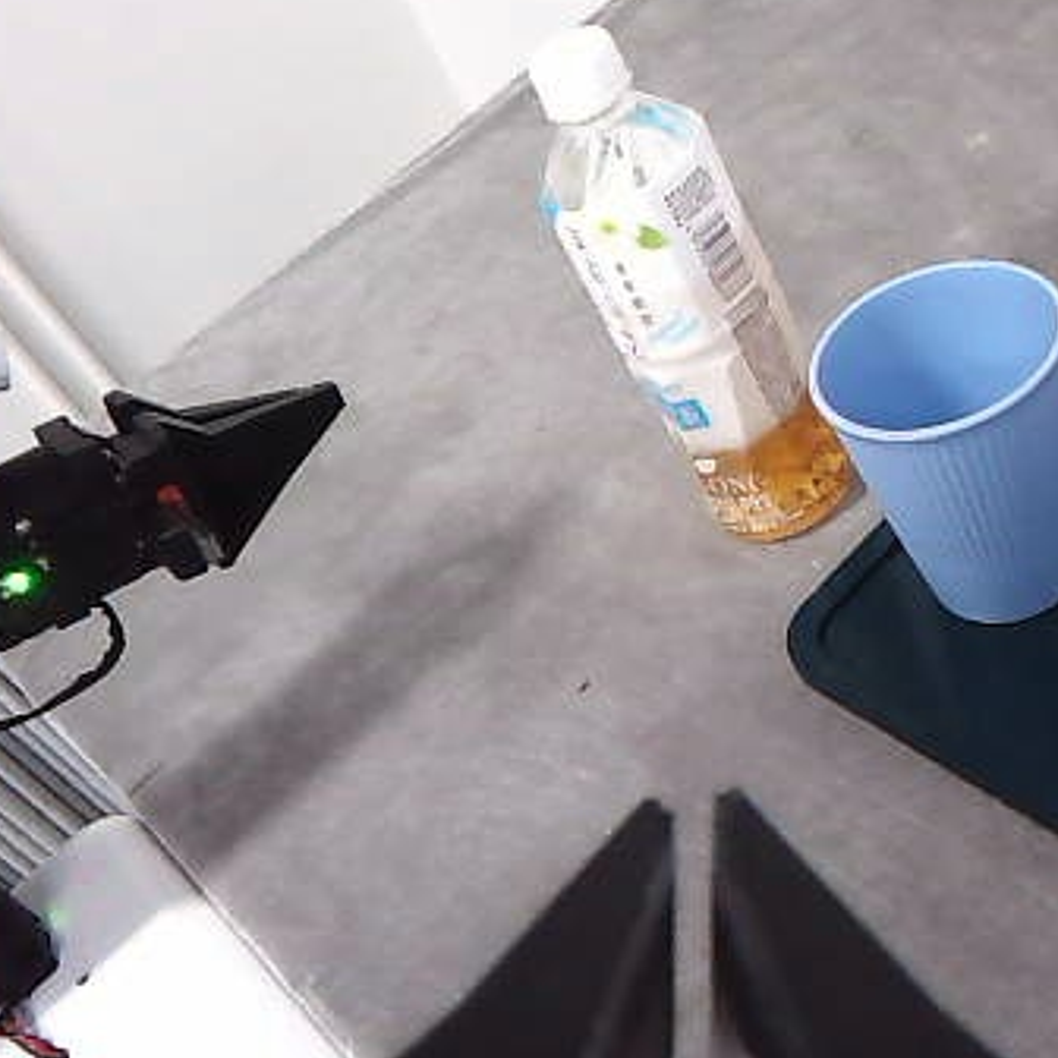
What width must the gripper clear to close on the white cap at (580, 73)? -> approx. 29 mm
